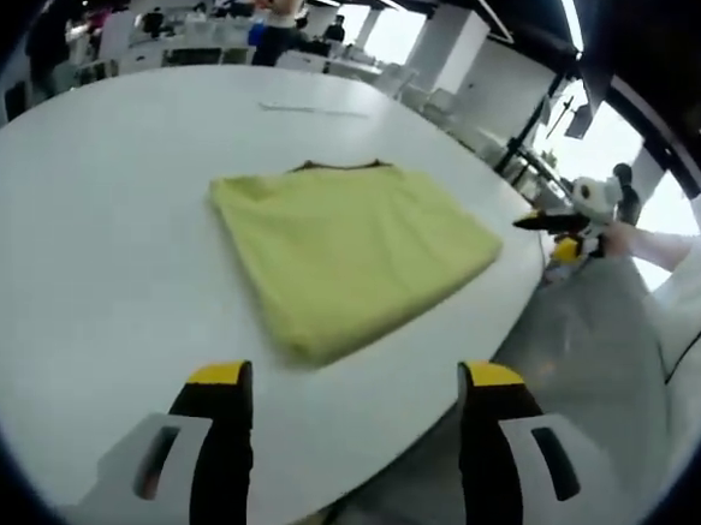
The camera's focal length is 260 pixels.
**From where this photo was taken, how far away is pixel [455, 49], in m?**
Depth: 2.832 m.

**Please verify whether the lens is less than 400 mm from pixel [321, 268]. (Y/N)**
Y

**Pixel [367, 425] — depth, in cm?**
Its depth is about 14.4 cm.

